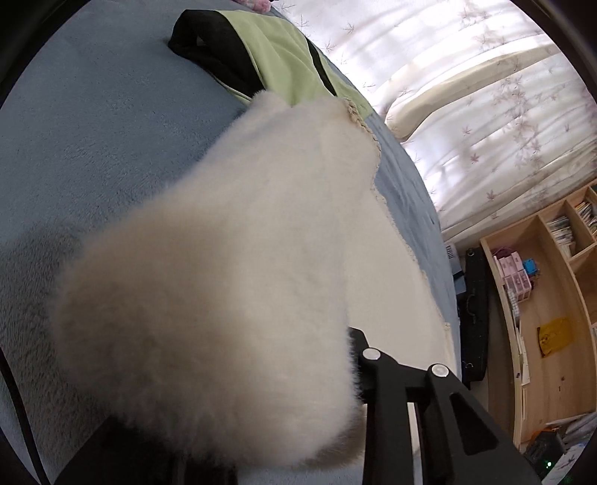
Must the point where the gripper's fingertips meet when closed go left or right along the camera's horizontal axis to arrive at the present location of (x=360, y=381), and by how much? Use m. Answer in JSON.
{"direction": "right", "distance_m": 0.023}

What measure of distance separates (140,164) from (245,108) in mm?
133

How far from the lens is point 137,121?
3.87 inches

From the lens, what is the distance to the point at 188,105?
13.5 centimetres

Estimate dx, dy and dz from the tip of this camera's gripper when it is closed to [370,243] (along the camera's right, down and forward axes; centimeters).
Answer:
(6.4, -4.3, 6.4)

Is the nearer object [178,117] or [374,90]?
[178,117]

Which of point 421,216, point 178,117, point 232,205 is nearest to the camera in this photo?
point 232,205

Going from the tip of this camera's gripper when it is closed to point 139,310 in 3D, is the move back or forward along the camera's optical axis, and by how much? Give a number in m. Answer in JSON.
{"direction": "back", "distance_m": 0.072}

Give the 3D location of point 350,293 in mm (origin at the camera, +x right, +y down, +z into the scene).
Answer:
(35, 27, 148)

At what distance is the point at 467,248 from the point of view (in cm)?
117.9

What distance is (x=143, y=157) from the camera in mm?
98

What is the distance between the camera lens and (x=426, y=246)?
55.3 cm

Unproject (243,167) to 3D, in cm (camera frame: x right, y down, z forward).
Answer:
(-2.7, -4.2, 10.6)

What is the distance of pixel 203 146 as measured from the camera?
135mm

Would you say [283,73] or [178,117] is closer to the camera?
[178,117]

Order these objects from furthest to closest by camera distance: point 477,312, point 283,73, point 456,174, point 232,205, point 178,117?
point 456,174 > point 477,312 > point 283,73 > point 178,117 > point 232,205

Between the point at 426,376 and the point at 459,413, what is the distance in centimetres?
2.1

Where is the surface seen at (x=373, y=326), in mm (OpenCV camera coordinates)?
(56, 54, 157)

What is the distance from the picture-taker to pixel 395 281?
21.1 cm

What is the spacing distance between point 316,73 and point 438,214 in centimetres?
122.2

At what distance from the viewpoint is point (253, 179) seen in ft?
0.35

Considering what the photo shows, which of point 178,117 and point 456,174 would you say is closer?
point 178,117

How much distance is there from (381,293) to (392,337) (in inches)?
1.56

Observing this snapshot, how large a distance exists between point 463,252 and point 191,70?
5.092ft

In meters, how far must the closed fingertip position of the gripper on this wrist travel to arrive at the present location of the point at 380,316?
0.08

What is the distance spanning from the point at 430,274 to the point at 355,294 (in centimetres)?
44.8

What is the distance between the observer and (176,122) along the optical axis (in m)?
0.12
